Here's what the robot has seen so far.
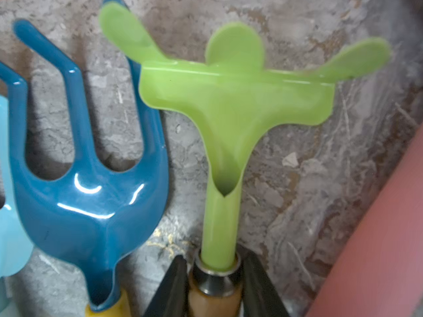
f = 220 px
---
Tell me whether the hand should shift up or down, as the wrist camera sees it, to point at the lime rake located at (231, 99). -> Up.
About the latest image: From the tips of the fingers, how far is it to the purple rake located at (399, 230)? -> About 6.7 centimetres.
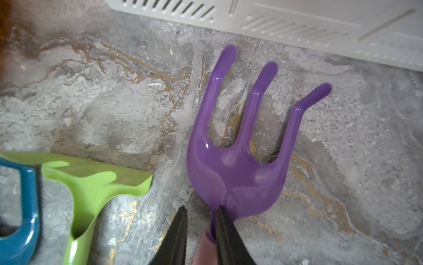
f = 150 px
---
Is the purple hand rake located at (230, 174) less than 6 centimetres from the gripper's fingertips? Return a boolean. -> True
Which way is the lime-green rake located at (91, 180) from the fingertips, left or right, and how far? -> Left: 7.3 centimetres.
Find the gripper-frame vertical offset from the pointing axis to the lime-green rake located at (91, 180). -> Up: 1.8 centimetres.
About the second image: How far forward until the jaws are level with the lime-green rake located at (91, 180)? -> About 0.9 centimetres.
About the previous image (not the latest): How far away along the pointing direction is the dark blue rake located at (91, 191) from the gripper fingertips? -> About 1.7 centimetres.
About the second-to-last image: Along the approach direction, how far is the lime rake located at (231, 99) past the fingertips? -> About 2.0 centimetres.
